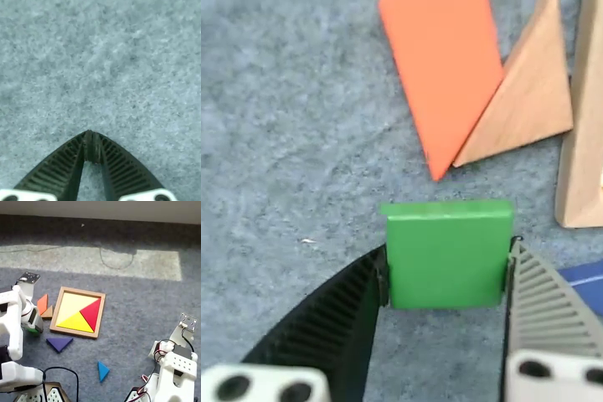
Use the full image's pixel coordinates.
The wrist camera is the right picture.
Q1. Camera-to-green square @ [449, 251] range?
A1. Approximately 11.7cm.

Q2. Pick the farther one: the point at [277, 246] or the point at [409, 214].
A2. the point at [277, 246]

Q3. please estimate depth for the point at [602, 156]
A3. Around 10.6cm.

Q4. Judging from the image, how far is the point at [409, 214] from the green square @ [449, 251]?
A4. roughly 1.8cm

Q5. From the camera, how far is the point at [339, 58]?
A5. Its depth is about 10.3cm.

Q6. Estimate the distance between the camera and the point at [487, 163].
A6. I'd estimate 11.8cm.

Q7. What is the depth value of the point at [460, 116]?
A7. Approximately 10.1cm.

